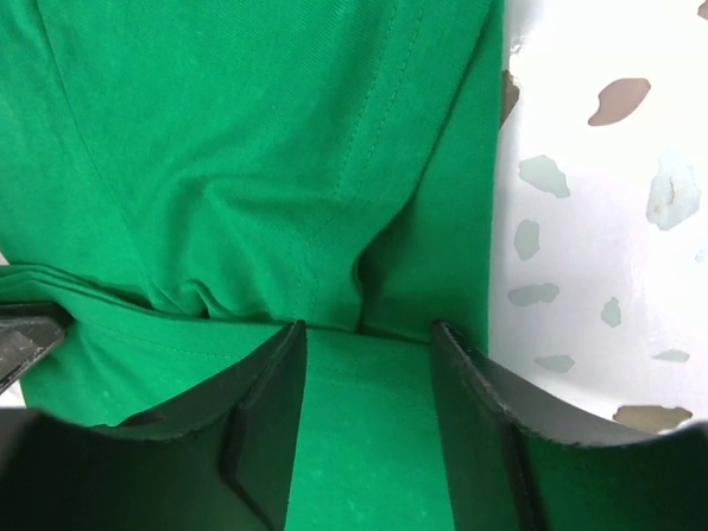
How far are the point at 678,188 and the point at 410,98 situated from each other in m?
0.070

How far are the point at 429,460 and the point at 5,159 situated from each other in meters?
0.210

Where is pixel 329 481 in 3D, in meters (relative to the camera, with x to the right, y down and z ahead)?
(-0.010, 0.088, 0.188)

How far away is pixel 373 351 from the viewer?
15.7 cm

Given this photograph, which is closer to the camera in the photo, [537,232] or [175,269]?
[537,232]

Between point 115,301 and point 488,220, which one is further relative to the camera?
point 115,301

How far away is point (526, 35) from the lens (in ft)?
0.366

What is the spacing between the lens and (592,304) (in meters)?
0.127

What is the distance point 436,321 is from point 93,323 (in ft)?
0.521

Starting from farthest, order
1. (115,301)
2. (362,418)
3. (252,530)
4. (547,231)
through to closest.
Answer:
(115,301), (362,418), (547,231), (252,530)

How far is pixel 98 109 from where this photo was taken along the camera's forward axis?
172mm

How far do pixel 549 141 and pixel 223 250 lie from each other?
11.0cm

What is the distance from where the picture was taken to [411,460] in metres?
0.168

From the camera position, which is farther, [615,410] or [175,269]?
[175,269]

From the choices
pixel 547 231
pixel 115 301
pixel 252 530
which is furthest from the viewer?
pixel 115 301

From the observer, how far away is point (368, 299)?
0.152 metres

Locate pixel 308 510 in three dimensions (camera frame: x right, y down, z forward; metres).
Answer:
(-0.020, 0.106, 0.199)

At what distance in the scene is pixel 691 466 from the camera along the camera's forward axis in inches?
1.29

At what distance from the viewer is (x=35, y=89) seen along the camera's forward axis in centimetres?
17.9

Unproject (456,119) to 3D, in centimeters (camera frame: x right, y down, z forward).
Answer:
(2.7, -3.8, 12.3)

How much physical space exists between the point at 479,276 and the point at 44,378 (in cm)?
24.0

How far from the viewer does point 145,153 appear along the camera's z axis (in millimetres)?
169

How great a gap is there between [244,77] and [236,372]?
0.088m
